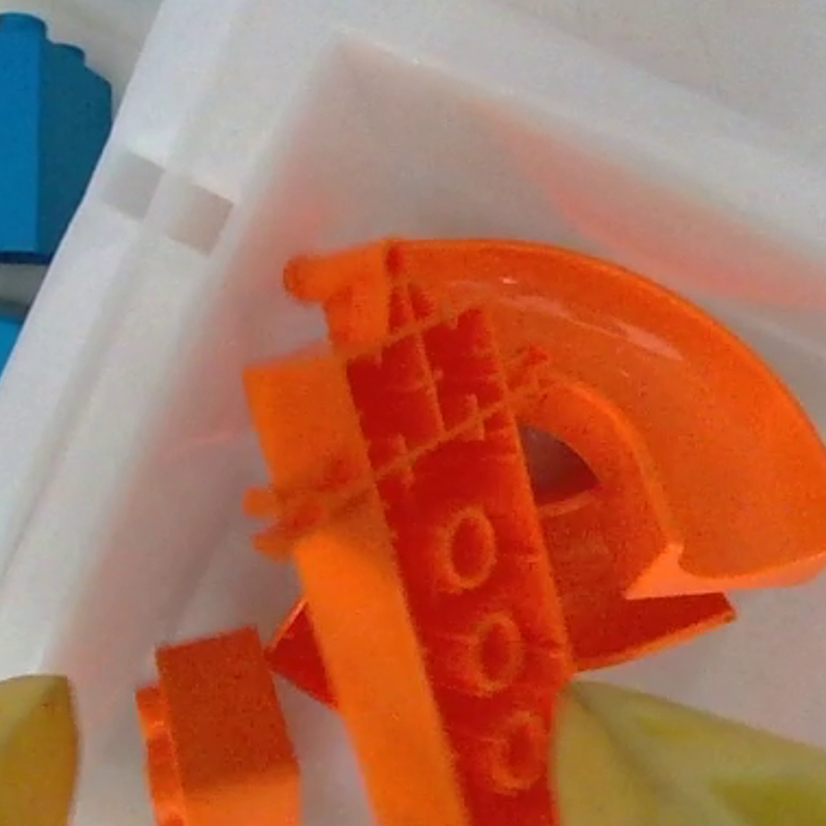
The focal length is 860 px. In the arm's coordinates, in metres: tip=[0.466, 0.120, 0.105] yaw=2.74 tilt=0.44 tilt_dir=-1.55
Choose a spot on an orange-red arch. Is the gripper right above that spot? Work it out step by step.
Orange-red arch: at (681, 436)
Going straight down, the gripper lands at: (343, 668)
Gap right in the picture ~ 0.048 m
Gap up in the picture ~ 0.027 m
Picture right, in the arm's axes = (cos(yaw), sin(yaw)) = (cos(2.74), sin(2.74)) = (-0.920, 0.391)
Picture up, in the arm's axes = (-sin(yaw), cos(yaw)) = (-0.391, -0.920)
Move = gap right * picture right + gap up * picture up = 0.048 * (-0.920, 0.391) + 0.027 * (-0.391, -0.920) = (-0.055, -0.006) m
New position = tip + move = (0.466, 0.120) + (-0.055, -0.006) = (0.411, 0.114) m
Length of the move = sqrt((-0.055)**2 + (-0.006)**2) = 0.055 m
Lined up (within 0.02 m)? 0.055 >= 0.02, so no
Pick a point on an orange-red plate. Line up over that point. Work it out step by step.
Orange-red plate: at (421, 589)
Going straight down, the gripper lands at: (343, 668)
Gap right in the picture ~ 0.009 m
Gap up in the picture ~ 0.009 m
Picture right, in the arm's axes = (cos(yaw), sin(yaw)) = (cos(2.74), sin(2.74)) = (-0.920, 0.391)
Picture up, in the arm's axes = (-sin(yaw), cos(yaw)) = (-0.391, -0.920)
Move = gap right * picture right + gap up * picture up = 0.009 * (-0.920, 0.391) + 0.009 * (-0.391, -0.920) = (-0.012, -0.005) m
New position = tip + move = (0.466, 0.120) + (-0.012, -0.005) = (0.454, 0.115) m
Length of the move = sqrt((-0.012)**2 + (-0.005)**2) = 0.013 m
Lined up before the move (within 0.02 m)? 0.013 < 0.02, so yes
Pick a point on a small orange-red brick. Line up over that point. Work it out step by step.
Small orange-red brick: at (225, 774)
Going straight down, the gripper lands at: (343, 668)
Gap right in the picture ~ -0.024 m
Gap up in the picture ~ -0.029 m
Picture right, in the arm's axes = (cos(yaw), sin(yaw)) = (cos(2.74), sin(2.74)) = (-0.920, 0.391)
Picture up, in the arm's axes = (-sin(yaw), cos(yaw)) = (-0.391, -0.920)
Move = gap right * picture right + gap up * picture up = -0.024 * (-0.920, 0.391) + (-0.029) * (-0.391, -0.920) = (0.033, 0.017) m
New position = tip + move = (0.466, 0.120) + (0.033, 0.017) = (0.499, 0.137) m
Length of the move = sqrt(0.033**2 + 0.017**2) = 0.037 m
Lined up before the move (within 0.02 m)? 0.037 >= 0.02, so no
